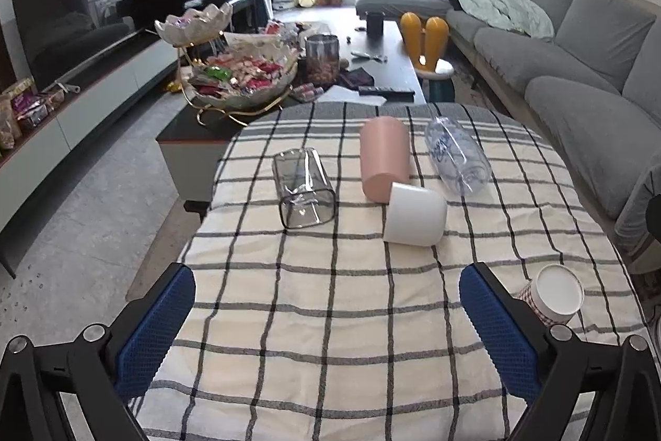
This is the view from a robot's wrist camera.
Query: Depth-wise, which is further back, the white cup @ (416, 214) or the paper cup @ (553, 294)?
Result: The white cup.
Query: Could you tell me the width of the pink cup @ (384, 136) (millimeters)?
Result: 64 millimeters.
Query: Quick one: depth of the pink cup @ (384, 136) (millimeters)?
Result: 426 millimeters.
